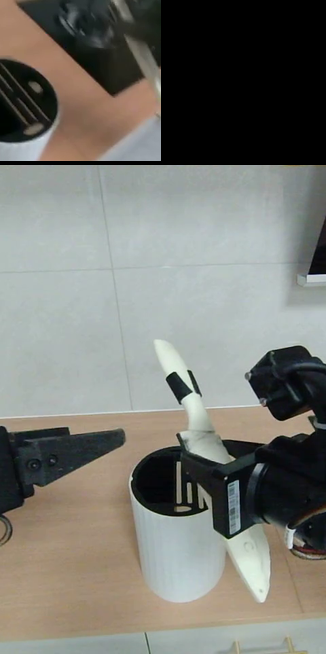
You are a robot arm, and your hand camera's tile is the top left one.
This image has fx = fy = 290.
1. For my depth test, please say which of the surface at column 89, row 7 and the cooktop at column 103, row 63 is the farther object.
the surface at column 89, row 7
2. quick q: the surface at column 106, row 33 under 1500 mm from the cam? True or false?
true
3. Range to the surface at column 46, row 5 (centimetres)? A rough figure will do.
about 89 cm
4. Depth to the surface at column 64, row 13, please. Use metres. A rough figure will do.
about 0.89 m
